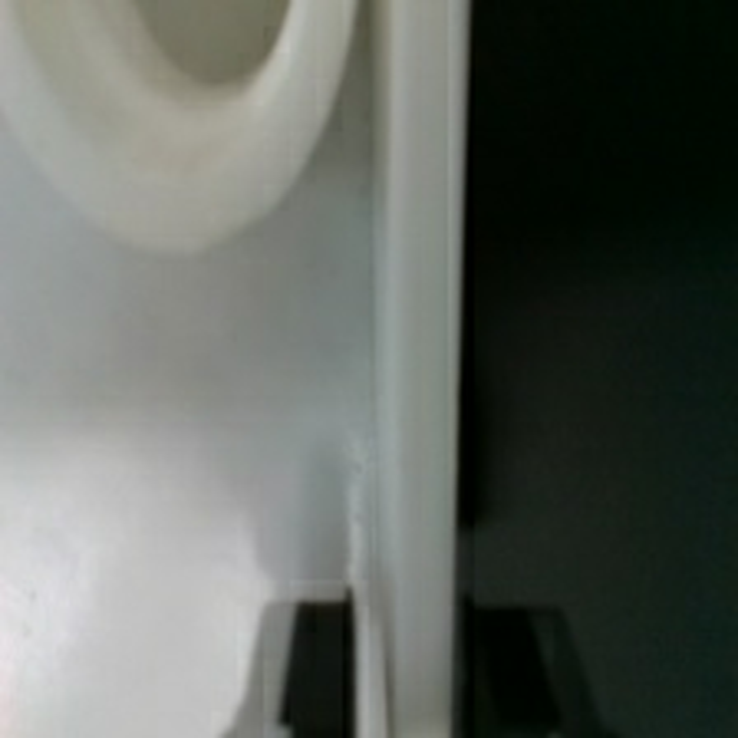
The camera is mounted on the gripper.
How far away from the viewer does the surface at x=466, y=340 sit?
Roughly 3.4 inches.
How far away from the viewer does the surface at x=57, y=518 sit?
Roughly 3.3 inches.
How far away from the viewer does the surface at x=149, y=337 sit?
Roughly 3.1 inches.
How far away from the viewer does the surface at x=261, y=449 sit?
Roughly 3.3 inches.
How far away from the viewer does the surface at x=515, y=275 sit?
Roughly 3.3 inches.
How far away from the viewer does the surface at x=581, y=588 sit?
Roughly 3.8 inches.
